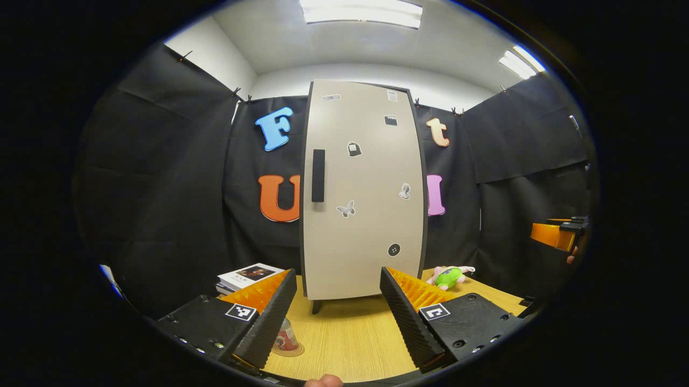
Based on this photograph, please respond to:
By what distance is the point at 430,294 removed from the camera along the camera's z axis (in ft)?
0.29

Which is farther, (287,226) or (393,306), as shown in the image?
(287,226)

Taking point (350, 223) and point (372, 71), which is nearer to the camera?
point (350, 223)

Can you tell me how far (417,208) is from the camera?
48.2 cm

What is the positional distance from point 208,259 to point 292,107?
46.17 inches

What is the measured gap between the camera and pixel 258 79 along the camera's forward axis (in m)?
1.37

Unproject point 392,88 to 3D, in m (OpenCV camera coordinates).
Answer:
(0.191, -0.469, 0.527)

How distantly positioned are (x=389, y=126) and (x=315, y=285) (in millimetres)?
590

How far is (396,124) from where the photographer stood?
0.51m

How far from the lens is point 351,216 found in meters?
0.45

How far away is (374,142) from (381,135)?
38mm

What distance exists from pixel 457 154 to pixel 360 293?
1.14 metres

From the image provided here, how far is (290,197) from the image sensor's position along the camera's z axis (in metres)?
0.89

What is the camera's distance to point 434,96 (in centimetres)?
112.8

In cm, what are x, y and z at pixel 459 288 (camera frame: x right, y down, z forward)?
(46.1, 42.4, 46.8)

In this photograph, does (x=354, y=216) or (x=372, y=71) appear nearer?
(x=354, y=216)

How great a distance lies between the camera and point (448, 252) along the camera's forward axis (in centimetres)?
92.6

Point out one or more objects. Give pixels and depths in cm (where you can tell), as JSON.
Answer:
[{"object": "small clear bottle", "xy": [286, 337]}, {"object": "dark handle", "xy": [317, 176], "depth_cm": 44.6}, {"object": "beige cabinet", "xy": [366, 188], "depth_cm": 46.7}]
